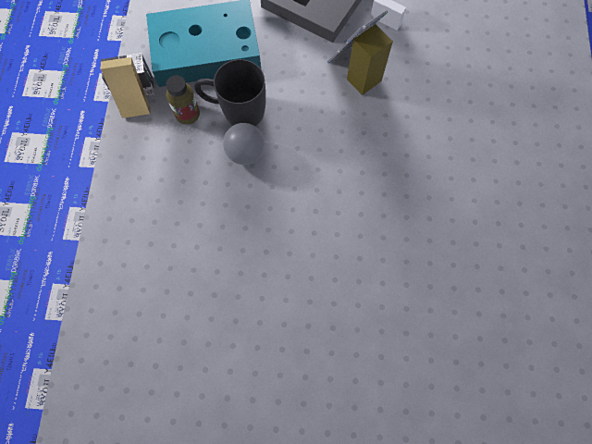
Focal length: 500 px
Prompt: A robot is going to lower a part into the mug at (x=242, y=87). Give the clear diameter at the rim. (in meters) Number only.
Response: 0.076

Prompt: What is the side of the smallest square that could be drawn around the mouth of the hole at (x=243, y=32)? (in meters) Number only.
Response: 0.026

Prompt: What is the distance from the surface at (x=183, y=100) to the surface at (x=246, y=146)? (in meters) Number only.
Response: 0.127

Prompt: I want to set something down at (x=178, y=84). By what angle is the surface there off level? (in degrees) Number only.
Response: 1

